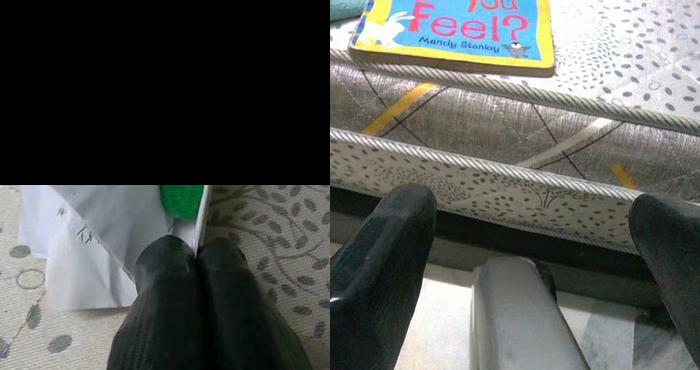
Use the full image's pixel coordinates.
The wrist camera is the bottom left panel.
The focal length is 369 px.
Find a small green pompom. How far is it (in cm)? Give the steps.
Location: (183, 190)
Opposite edges: (159, 191), (203, 191)
Size in the image = 203 − 159 = 44 px
Actual size ≈ 1.5 cm
Distance from the camera = focal length × actual size ÷ size in the image = 369 × 1.5 ÷ 44 = 12.6 cm
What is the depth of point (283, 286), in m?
0.117
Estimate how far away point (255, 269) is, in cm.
12.0
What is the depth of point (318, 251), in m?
0.118
